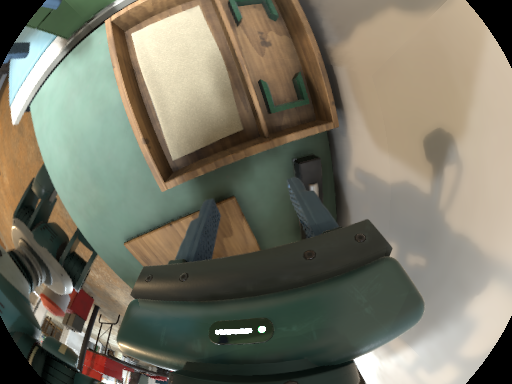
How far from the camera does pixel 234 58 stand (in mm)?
164

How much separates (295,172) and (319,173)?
1.42 inches

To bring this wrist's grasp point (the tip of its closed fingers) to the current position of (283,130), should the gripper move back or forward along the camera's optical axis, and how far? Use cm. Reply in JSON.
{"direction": "forward", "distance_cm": 6.1}

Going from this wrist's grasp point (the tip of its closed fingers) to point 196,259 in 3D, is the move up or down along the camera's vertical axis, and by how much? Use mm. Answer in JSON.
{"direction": "down", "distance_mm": 34}

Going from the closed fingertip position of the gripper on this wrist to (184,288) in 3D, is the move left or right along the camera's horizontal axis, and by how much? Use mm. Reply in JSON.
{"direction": "left", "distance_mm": 24}

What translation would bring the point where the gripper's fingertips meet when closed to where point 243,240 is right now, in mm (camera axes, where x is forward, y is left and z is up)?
(126, 18, -76)

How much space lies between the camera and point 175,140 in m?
0.194

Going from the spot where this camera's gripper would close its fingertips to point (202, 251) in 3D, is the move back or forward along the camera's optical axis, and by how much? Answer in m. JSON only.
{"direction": "back", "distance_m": 0.053}

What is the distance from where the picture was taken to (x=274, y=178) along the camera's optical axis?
258mm

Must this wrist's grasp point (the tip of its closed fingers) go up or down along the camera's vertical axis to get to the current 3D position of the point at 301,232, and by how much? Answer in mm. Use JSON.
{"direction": "down", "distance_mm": 70}

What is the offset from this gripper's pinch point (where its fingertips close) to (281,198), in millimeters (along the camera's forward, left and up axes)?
(123, -45, -5)

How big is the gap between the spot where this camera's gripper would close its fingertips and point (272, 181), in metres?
0.113

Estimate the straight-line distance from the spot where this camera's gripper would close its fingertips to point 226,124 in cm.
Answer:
10.8

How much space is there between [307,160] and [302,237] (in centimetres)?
15.1

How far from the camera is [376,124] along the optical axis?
0.145m

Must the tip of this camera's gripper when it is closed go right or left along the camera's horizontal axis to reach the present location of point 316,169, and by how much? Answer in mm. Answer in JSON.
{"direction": "right", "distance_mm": 90}

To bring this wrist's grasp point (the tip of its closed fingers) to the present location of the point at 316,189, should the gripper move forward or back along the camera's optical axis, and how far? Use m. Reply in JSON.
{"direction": "forward", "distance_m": 0.085}

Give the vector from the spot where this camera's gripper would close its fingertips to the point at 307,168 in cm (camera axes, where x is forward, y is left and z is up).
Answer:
(7.7, -7.5, 3.8)

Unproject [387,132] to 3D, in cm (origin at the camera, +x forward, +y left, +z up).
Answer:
(13.4, -13.7, 6.2)
